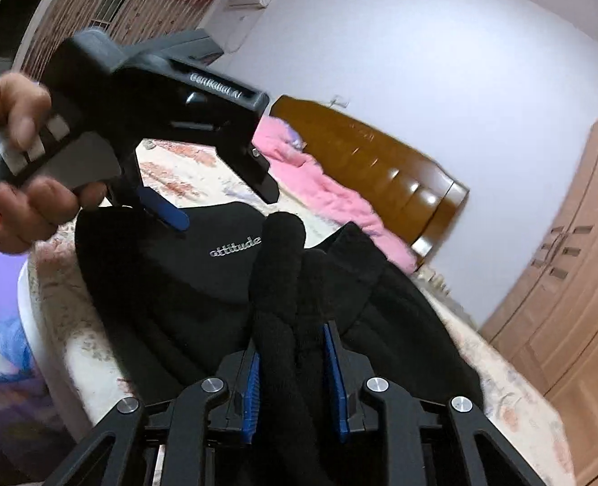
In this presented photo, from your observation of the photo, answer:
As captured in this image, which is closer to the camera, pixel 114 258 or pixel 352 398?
pixel 352 398

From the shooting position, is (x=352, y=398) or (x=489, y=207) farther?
(x=489, y=207)

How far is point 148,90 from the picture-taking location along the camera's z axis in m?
0.094

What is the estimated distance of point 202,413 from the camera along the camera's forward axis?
0.064 metres

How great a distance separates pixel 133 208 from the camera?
0.617 feet

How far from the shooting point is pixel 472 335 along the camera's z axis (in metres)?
0.443

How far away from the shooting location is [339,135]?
6.480 feet

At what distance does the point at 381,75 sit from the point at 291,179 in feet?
4.793

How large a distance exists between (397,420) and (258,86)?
3.042 m

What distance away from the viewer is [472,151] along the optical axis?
1.546m

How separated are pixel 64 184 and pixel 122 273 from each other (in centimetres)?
9.5

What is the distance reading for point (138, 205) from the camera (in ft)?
0.610

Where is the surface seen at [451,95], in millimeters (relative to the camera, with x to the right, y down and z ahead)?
(1103, -1092, 1592)

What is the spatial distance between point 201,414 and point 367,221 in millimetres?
1356

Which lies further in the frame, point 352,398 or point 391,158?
point 391,158

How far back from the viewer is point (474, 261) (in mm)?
1561

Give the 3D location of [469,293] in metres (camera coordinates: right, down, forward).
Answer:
(1.133, 0.310, 1.575)

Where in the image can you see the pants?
(277, 282)
